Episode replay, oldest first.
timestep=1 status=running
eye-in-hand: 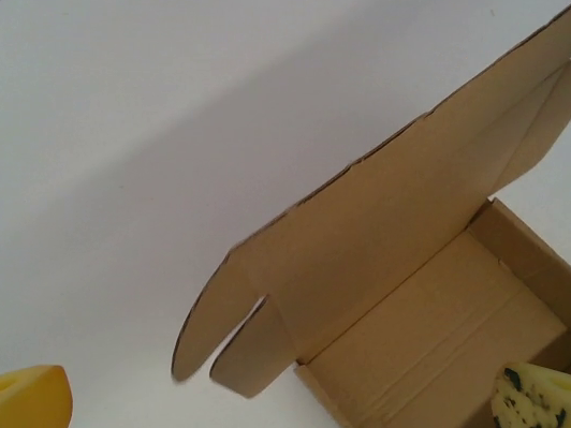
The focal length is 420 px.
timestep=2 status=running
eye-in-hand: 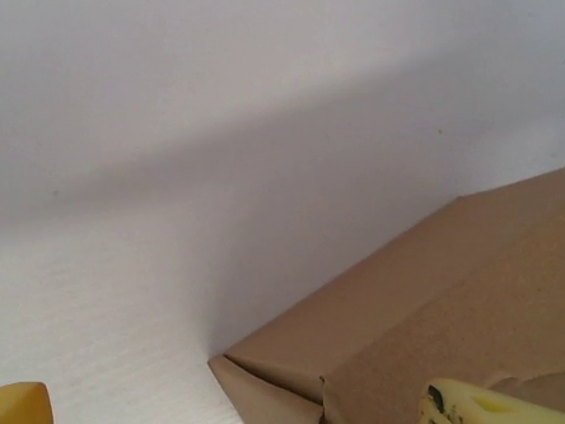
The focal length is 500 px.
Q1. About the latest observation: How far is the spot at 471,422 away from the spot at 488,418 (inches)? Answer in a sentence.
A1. The direct distance between the spot at 471,422 and the spot at 488,418 works out to 0.1 inches.

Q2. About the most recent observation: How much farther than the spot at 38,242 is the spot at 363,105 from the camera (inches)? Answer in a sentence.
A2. From the viewpoint, the spot at 363,105 is farther than the spot at 38,242 by approximately 2.5 inches.

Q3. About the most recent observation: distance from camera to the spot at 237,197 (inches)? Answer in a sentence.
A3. The depth of the spot at 237,197 is 8.5 inches.

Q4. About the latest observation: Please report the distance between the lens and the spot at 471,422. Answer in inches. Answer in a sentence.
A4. The depth of the spot at 471,422 is 3.1 inches.

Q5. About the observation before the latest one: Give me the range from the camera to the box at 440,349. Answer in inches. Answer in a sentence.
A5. Looking through the camera, the box at 440,349 is about 10.0 inches away.

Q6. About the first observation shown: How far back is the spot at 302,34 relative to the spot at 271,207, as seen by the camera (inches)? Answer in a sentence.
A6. The front-to-back separation from the spot at 271,207 back to the spot at 302,34 is 2.0 inches.

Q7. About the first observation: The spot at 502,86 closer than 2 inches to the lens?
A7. nope

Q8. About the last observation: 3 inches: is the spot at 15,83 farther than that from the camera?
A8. yep

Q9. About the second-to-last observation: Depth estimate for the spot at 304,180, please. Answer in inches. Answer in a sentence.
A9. The photo places the spot at 304,180 at a depth of 11.6 inches.

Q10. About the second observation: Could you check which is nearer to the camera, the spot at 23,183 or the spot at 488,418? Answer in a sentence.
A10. Weighing the spot at 23,183 against the spot at 488,418 for camera distance, the nearer is the spot at 488,418.

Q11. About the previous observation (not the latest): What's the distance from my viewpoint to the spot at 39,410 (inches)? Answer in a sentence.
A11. Measured from the camera, the spot at 39,410 is 3.2 inches away.

